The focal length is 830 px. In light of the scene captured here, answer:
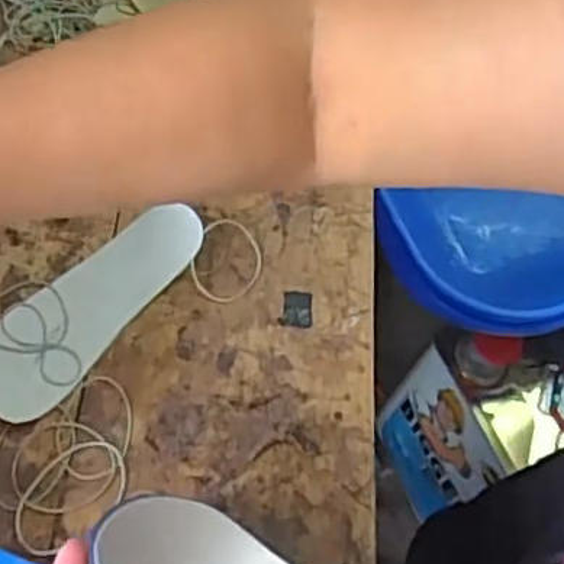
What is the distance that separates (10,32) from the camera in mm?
802

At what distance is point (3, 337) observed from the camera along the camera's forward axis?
2.166 ft

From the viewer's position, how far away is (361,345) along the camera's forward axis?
2.361 feet

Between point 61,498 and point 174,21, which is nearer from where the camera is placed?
point 174,21

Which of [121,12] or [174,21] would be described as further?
[121,12]

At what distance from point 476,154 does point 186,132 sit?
0.107m

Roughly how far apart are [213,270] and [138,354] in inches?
3.93

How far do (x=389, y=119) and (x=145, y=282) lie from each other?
1.429 ft

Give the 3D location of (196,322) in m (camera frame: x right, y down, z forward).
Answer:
(-0.074, 0.032, 0.705)

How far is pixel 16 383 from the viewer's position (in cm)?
64.8

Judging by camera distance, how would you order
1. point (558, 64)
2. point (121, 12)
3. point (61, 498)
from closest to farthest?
point (558, 64), point (61, 498), point (121, 12)

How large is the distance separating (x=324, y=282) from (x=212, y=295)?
3.86 inches

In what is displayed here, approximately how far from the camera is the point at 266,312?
0.714 meters

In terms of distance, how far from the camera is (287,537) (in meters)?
0.640

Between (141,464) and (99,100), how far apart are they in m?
0.404

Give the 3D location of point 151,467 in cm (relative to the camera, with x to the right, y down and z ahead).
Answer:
(-10.1, 13.8, 64.8)

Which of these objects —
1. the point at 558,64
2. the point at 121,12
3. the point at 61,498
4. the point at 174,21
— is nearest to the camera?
the point at 558,64

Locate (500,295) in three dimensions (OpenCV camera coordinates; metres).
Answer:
(0.236, 0.009, 0.964)

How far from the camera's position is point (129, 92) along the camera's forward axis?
0.301m

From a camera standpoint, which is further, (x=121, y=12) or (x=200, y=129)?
(x=121, y=12)

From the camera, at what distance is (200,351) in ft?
2.271

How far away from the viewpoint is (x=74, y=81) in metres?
0.298

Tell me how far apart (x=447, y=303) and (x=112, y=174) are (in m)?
0.715
